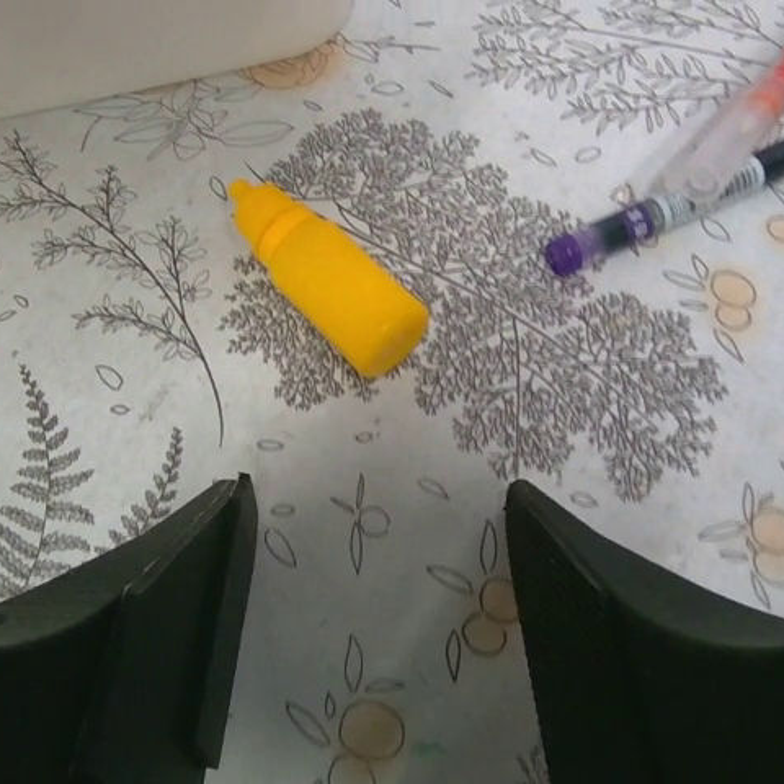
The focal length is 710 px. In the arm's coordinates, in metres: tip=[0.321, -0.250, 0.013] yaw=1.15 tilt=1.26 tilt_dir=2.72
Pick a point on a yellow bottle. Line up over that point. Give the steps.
Yellow bottle: at (337, 285)
Spot straight below the gripper: (375, 495)
Gap right in the picture ≈ -0.009 m
Gap up in the picture ≈ 0.044 m
Picture right, in the arm's axes = (cos(yaw), sin(yaw)) = (cos(1.15), sin(1.15)) = (0.408, 0.913)
Picture up, in the arm's axes = (-sin(yaw), cos(yaw)) = (-0.913, 0.408)
Move = gap right * picture right + gap up * picture up = -0.009 * (0.408, 0.913) + 0.044 * (-0.913, 0.408) = (-0.044, 0.010) m
New position = tip + move = (0.321, -0.250) + (-0.044, 0.010) = (0.277, -0.240) m
Distance to move = sqrt((-0.044)^2 + 0.010^2) = 0.045 m
Already lined up (within 0.02 m)? 0.045 >= 0.02, so no
